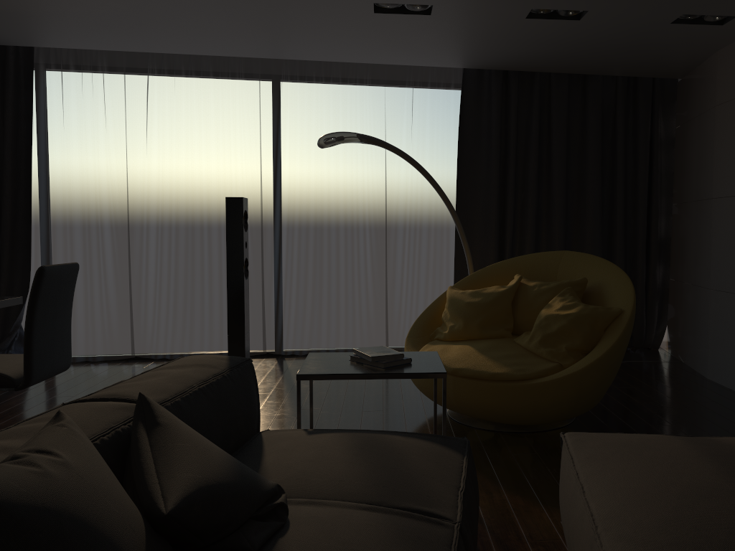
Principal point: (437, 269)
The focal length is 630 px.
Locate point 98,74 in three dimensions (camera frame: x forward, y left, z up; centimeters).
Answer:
(522, 280, 161)

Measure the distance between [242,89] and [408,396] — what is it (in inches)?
120

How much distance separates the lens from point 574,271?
4.14 meters

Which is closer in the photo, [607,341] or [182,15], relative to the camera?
[607,341]

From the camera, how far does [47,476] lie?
1057 mm

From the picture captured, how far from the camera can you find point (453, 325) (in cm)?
408

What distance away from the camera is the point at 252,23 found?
4.18 metres

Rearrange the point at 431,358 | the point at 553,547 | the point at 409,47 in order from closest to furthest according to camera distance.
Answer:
the point at 553,547
the point at 431,358
the point at 409,47

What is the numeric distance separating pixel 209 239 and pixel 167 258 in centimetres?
41

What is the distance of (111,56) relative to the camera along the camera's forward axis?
5.26 m

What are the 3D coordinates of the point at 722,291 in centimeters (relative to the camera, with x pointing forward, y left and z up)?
(469, -212, -17)

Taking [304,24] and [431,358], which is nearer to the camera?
[431,358]

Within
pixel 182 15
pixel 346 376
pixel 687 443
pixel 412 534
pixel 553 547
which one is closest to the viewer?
pixel 412 534

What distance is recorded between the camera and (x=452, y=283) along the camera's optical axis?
5.90 meters

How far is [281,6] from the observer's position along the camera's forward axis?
152 inches

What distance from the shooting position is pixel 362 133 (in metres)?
5.62

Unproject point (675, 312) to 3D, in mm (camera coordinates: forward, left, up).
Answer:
(5763, -2173, -395)

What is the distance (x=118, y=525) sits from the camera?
1.11 m

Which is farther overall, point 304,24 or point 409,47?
point 409,47

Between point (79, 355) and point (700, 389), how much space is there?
16.4 ft

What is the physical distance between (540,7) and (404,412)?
263 centimetres

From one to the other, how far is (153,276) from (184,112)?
1436 mm

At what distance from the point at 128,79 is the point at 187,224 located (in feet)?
4.23
